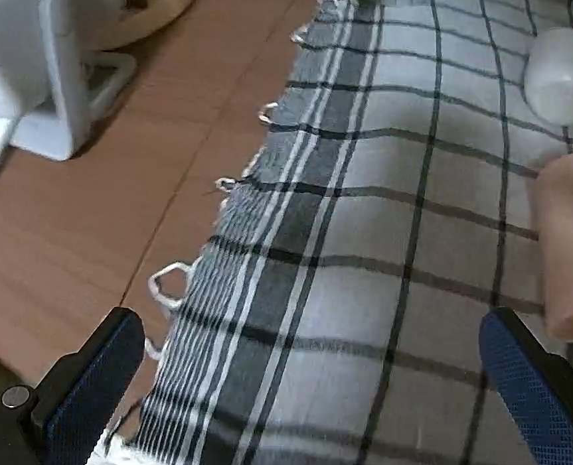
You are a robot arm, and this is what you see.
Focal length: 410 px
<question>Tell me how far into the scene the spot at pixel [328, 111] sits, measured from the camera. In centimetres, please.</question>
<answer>31.8 cm</answer>
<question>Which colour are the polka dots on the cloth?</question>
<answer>The cloth has no polka dots; it bears a checked pattern of dark lines on a pale ground.</answer>
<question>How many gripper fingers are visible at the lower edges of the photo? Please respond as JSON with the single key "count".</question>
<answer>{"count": 2}</answer>
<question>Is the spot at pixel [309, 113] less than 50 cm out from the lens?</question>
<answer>yes</answer>
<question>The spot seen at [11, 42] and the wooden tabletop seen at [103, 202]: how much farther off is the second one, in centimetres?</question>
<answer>8.8 cm</answer>
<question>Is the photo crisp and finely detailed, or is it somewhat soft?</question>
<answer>The photo is somewhat soft, with fine detail blurred in places.</answer>
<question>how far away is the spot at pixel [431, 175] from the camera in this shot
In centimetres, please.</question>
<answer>27.8 cm</answer>
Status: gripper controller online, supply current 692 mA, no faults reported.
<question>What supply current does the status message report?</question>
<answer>692 mA</answer>
